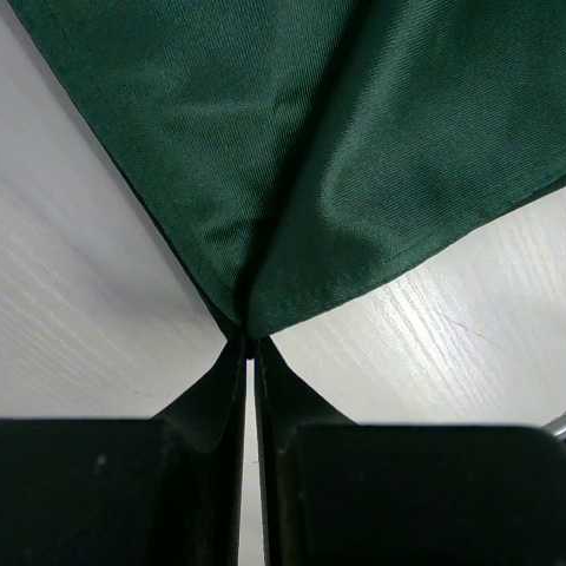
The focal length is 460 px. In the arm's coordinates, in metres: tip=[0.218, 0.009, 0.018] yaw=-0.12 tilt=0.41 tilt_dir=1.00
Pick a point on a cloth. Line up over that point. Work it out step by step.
Cloth: at (307, 146)
Spot straight below the gripper: (243, 323)
Offset right in the image ≈ 0.018 m
Offset up in the image ≈ 0.060 m
Image right, in the arm's axes = (cos(yaw), sin(yaw)) = (cos(-0.12), sin(-0.12)) = (0.993, -0.120)
Image up, in the arm's axes = (-sin(yaw), cos(yaw)) = (0.120, 0.993)
Move = offset right * image right + offset up * image up = 0.018 * (0.993, -0.120) + 0.060 * (0.120, 0.993) = (0.025, 0.057) m
Target = tip + move = (0.218, 0.009) + (0.025, 0.057) = (0.243, 0.066) m
Distance to move = sqrt(0.025^2 + 0.057^2) = 0.062 m
Lined up before moving (within 0.02 m)? 0.062 >= 0.02, so no
